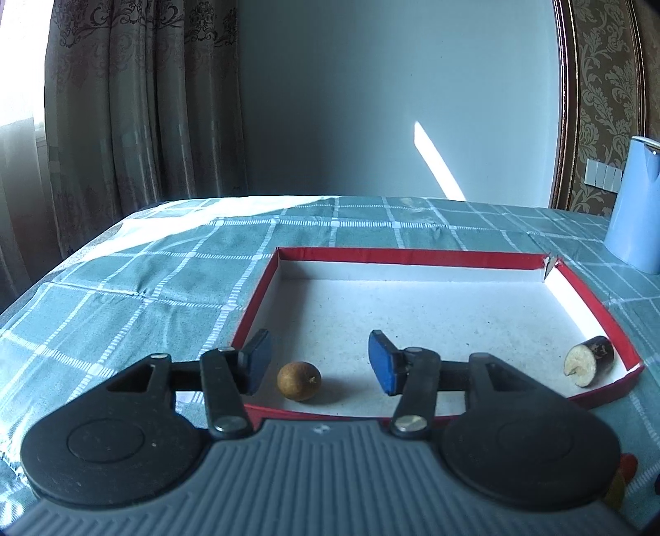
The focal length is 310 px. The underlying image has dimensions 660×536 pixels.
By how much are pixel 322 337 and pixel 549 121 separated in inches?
43.33

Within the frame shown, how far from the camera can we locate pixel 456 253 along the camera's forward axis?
11.85 inches

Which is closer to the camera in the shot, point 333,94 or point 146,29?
point 146,29

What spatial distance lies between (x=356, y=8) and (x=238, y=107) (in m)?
0.630

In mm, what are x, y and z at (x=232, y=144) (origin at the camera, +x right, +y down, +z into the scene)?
(-375, -491, 1187)

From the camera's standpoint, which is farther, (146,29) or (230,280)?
(146,29)

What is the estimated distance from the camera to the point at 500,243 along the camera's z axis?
404mm

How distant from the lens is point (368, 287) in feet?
0.985

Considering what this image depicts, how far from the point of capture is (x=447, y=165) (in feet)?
3.311

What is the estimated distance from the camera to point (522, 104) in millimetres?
798

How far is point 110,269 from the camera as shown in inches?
13.49

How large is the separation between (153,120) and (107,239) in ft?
1.788

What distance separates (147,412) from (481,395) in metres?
0.084

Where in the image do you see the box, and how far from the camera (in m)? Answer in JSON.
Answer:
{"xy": [264, 289], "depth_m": 0.262}

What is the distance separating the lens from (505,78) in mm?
786

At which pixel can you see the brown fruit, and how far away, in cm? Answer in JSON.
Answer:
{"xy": [299, 380], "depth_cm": 17.4}

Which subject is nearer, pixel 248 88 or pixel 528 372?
pixel 528 372

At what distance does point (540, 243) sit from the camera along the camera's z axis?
404mm

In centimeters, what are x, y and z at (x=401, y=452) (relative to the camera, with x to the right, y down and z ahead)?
(1.6, 3.8, 5.1)
